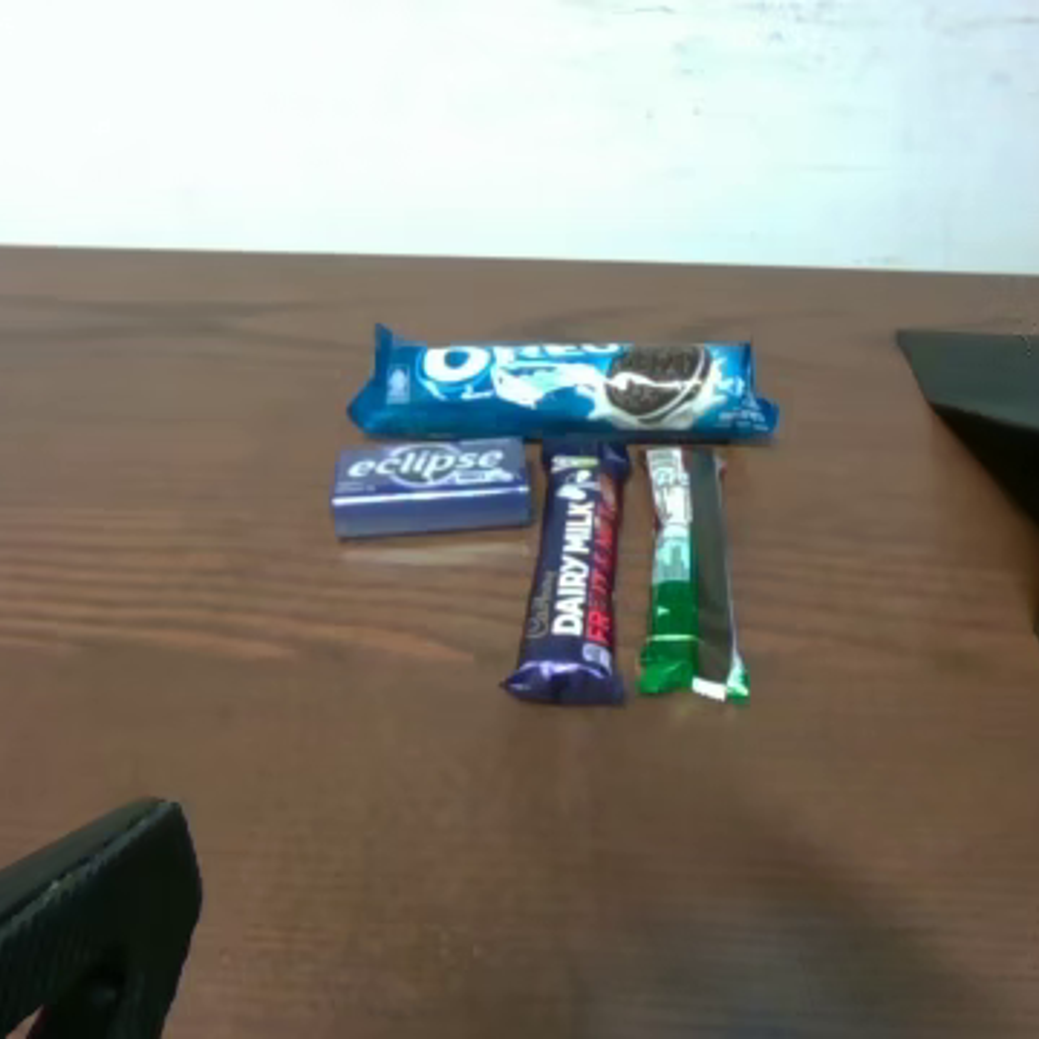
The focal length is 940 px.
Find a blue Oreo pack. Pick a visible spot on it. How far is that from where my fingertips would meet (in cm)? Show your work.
Where the fingertips would meet: at (610, 853), depth: about 9.5 cm
Blue Oreo pack: at (616, 391), depth: about 40.9 cm
Forward = object depth - fingertip depth = 40.9 - 9.5 = 31.4 cm
Right of the fingertips: about -0.1 cm
Down from the fingertips: about -9.1 cm
Straight-line distance = sqrt(forward^2 + right^2 + down^2) = sqrt(31.4^2 + (-0.1)^2 + (-9.1)^2) = 32.7 cm
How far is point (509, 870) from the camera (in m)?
0.268
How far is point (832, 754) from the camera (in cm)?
30.4
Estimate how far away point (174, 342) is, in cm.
51.4
